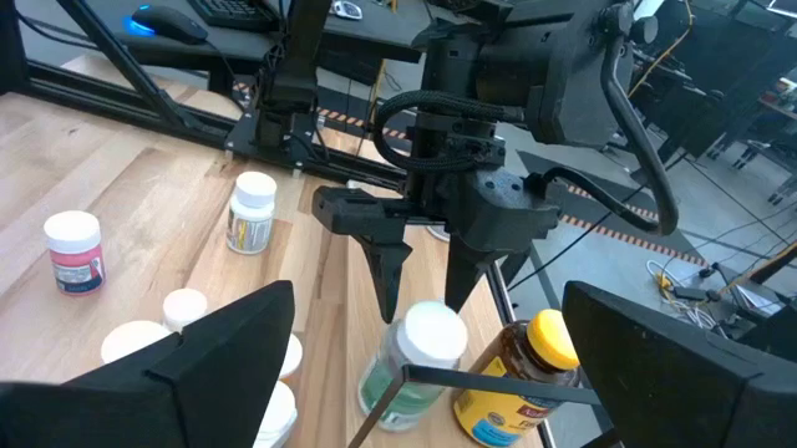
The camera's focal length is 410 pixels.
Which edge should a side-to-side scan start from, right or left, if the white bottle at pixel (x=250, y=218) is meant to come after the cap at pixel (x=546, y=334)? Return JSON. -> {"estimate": "right"}
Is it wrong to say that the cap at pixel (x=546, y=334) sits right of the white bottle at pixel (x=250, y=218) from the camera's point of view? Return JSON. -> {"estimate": "no"}
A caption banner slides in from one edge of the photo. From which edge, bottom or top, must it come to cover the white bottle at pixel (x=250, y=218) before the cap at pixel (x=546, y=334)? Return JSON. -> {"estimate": "top"}
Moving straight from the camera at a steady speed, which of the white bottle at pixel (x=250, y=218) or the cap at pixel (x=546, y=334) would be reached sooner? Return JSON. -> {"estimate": "the cap"}
